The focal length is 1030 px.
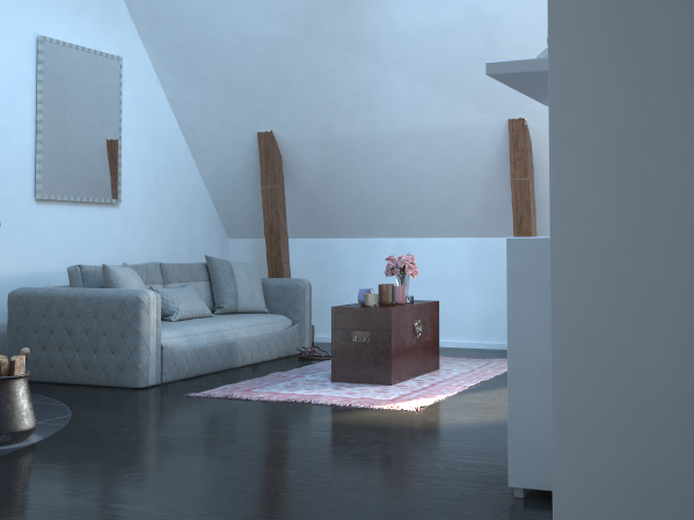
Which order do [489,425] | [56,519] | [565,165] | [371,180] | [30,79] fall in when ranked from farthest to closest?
[371,180] → [30,79] → [489,425] → [56,519] → [565,165]

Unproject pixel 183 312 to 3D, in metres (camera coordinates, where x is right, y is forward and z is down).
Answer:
(-1.19, 7.52, 0.37)

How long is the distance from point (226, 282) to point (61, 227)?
4.42ft

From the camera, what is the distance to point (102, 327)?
21.5ft

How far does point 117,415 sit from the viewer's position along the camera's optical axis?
5.49m

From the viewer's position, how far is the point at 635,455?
1.42 m

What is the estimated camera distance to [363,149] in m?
8.59

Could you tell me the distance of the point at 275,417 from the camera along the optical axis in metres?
5.40

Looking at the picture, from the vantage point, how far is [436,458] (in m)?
4.36

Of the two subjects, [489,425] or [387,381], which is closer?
[489,425]

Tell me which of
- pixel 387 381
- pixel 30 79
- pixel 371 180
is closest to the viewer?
pixel 387 381

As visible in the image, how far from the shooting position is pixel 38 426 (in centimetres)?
519

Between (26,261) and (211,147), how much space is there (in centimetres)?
231

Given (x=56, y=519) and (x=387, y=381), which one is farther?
(x=387, y=381)

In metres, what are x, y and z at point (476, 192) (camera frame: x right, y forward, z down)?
(1.08, 8.52, -0.56)

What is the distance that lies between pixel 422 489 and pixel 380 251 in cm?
548

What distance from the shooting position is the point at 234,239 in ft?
32.3

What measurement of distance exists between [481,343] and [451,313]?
0.37 meters

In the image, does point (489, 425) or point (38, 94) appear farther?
point (38, 94)

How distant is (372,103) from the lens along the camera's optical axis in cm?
823

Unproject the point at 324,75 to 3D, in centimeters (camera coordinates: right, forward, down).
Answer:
(-18, 819, -148)

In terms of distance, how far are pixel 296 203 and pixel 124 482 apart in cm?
549

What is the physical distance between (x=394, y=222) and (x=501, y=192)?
3.52 feet
